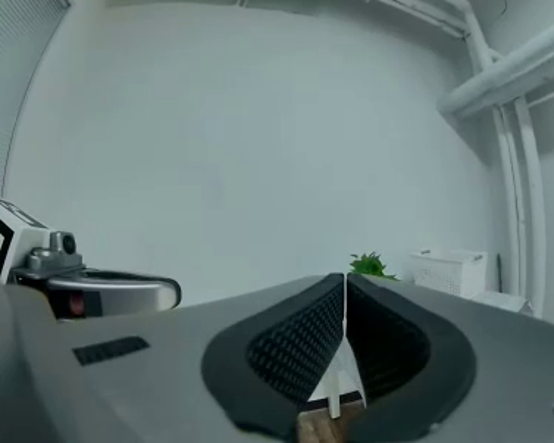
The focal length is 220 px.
- How far into the scene is the point at (287, 106), counting from the camera? A rough figure will do.
- Close to 1.2 m.
- The point at (515, 59) — depth? A rough figure will do.
- I'd say 0.5 m.
- What depth would a depth sensor at the camera report for the point at (478, 68)? A rough figure will do.
- 1.0 m or so.
- Estimate the camera's range to the point at (313, 192). A rough figure will do.
- Maybe 1.3 m.
- What's the distance from my viewpoint to the point at (218, 128)? A rough figure will do.
- 1.2 m, roughly.
- Is the camera more than 0.7 m away from the point at (235, 74)? Return a boolean.
- true
- Distance of the point at (196, 143) from the lens? A rough figure will do.
- About 1.2 m.
